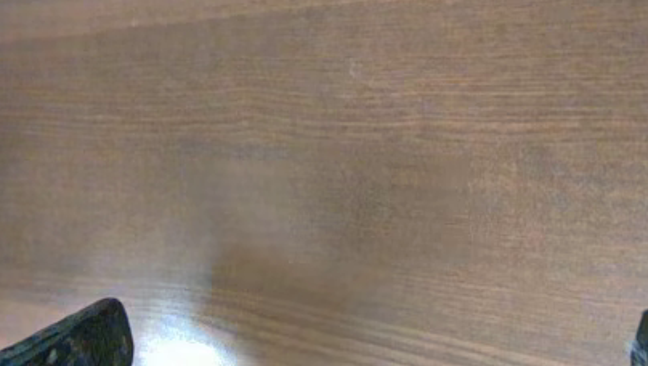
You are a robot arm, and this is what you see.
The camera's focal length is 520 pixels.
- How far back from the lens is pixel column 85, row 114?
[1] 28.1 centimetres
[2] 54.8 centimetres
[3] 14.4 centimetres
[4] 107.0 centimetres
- [2] 54.8 centimetres
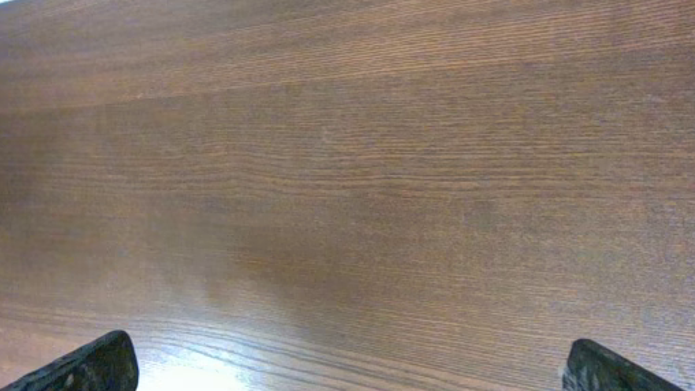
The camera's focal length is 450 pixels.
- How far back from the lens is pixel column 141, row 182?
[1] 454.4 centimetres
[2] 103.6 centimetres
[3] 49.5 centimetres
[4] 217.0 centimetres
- [3] 49.5 centimetres
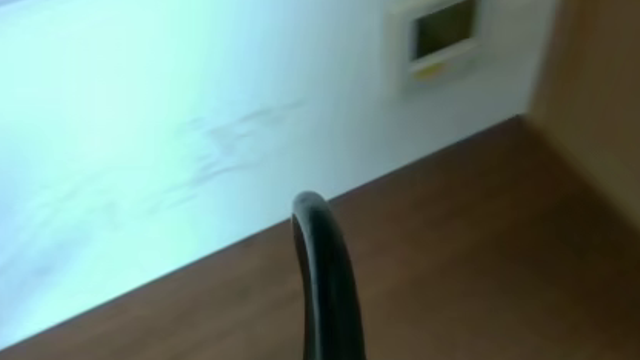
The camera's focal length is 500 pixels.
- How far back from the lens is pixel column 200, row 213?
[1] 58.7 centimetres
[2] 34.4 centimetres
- [1] 58.7 centimetres
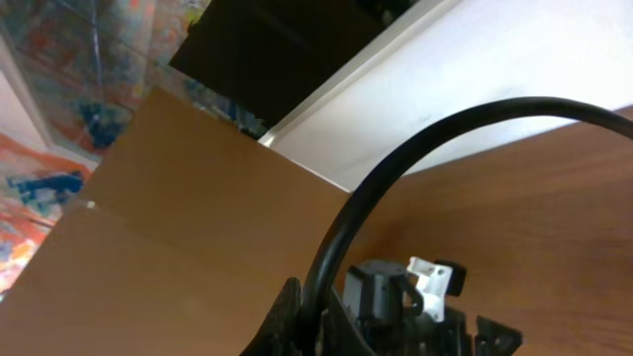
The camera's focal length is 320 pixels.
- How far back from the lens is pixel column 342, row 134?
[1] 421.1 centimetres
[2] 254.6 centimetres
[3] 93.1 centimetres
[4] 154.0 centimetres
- [3] 93.1 centimetres
